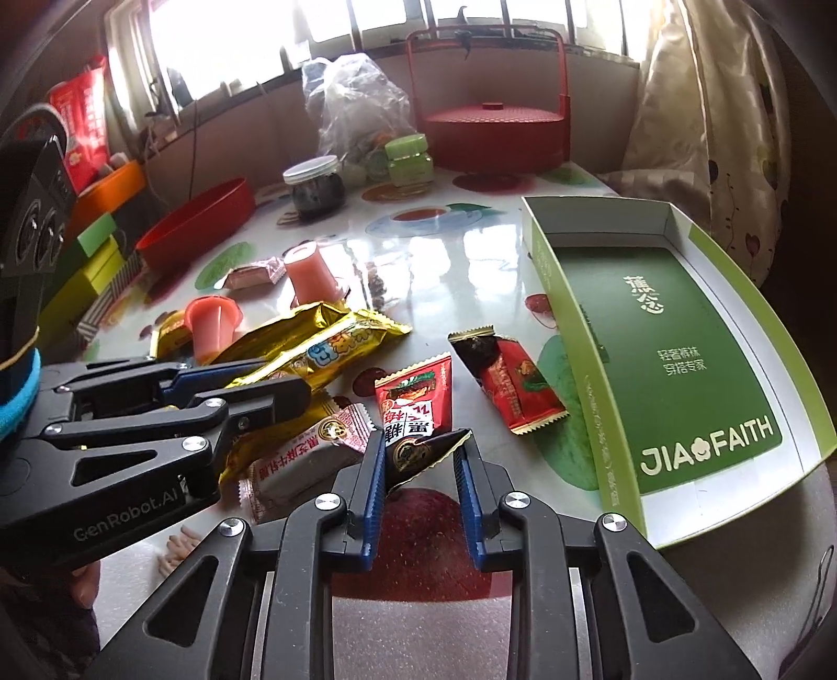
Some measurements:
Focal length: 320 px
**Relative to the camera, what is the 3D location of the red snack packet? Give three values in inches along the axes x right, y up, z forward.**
(0.0, -0.7, 4.9)

